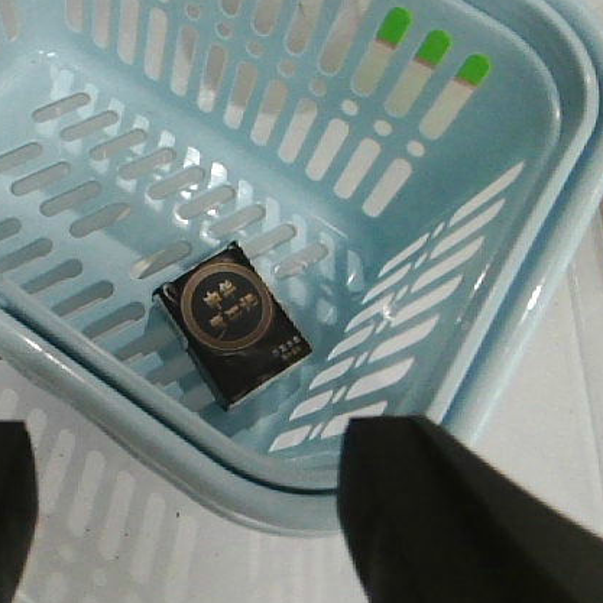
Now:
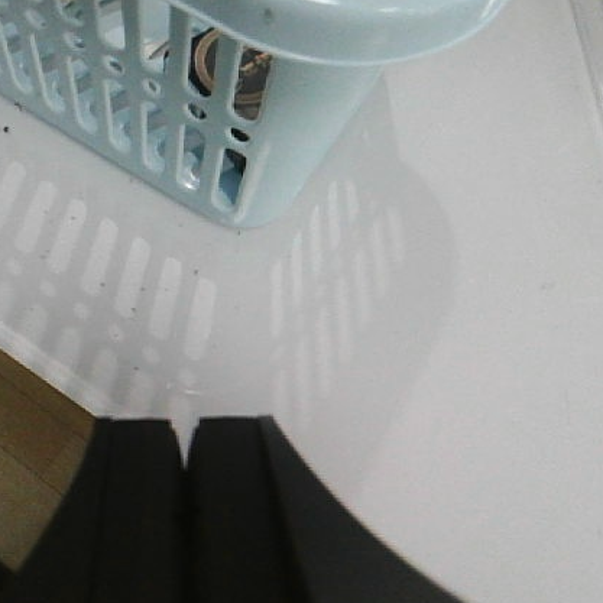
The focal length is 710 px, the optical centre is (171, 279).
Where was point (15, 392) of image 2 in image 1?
hidden
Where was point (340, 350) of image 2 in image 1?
[313, 595]
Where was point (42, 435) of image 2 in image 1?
hidden
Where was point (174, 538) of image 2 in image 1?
on the gripper
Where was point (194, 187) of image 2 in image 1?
hidden
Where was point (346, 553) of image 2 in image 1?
on the gripper
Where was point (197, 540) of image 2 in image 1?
on the gripper
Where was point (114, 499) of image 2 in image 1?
on the gripper
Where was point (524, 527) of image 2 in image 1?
out of view
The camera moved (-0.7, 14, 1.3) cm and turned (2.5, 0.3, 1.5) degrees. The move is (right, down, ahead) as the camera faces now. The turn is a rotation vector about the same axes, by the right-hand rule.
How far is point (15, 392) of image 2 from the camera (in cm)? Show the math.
Match in image 1: hidden, so can't triangulate
Estimated depth ≈ 113.1 cm
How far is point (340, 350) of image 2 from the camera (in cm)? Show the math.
Match in image 1: (313, 595)
Lens distortion: small
Without the rotation = (313, 595) rotated by (-2.5, -0.3, -1.5) degrees = (321, 629)
Parallax in y = 629 − 350 = 279 px
Pixels from centre = 629 − 279 = 350 px
Depth = (focal length × move down − pixels from centre × move ahead) ÷ parallax = (710 × 14 − 350 × 1.3) ÷ 279 = (9940 − 455) ÷ 279 = 9485 ÷ 279 = 34.0 cm
